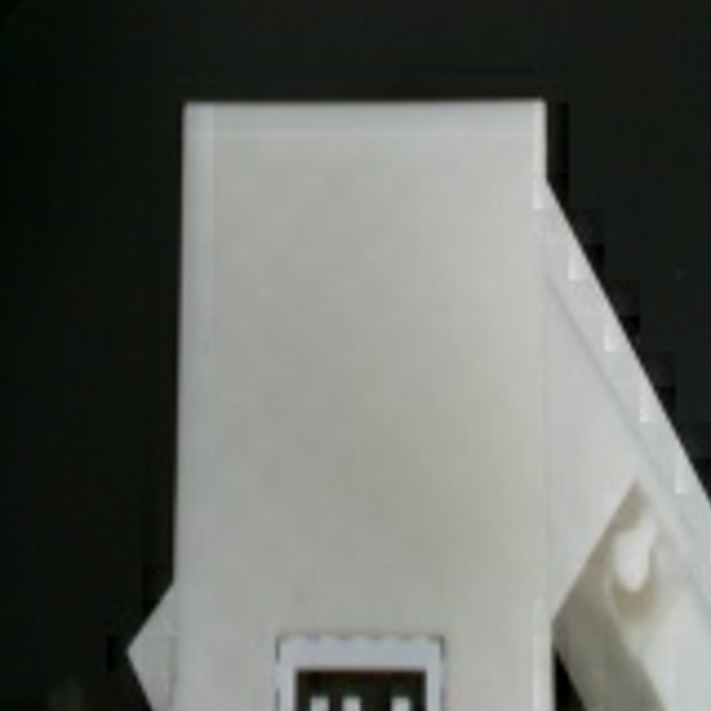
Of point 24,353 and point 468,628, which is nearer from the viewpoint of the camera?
point 468,628

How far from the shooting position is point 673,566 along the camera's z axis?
0.450 ft

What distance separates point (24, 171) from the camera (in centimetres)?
28.7

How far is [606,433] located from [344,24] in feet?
0.577

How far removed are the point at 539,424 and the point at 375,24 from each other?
0.194m

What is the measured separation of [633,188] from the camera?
0.270m

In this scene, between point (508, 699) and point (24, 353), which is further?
point (24, 353)

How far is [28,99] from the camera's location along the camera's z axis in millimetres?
289

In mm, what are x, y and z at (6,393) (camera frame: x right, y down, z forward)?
(-135, 8, 282)

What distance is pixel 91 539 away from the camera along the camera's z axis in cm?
27.7

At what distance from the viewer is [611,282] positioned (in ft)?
0.879

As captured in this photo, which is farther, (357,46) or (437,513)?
(357,46)

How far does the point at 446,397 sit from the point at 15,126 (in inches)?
9.44

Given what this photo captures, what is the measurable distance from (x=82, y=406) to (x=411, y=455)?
0.206 m

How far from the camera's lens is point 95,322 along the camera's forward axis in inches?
11.08

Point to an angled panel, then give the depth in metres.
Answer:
[651,513], 0.137 metres

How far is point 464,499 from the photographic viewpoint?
0.352 ft

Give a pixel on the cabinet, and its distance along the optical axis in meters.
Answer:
(362, 379), 0.110 meters

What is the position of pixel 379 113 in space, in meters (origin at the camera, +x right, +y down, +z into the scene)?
(0.004, -0.022, 0.113)
